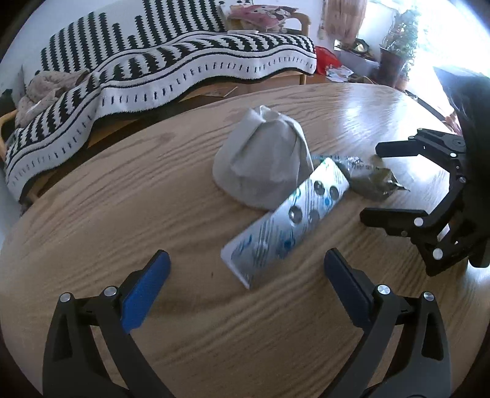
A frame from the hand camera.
the crumpled white tissue width estimate: 2.2 inches
the red bag or the silver pill blister pack farther away: The red bag
farther from lens, the crumpled white tissue or the round wooden table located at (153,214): The round wooden table
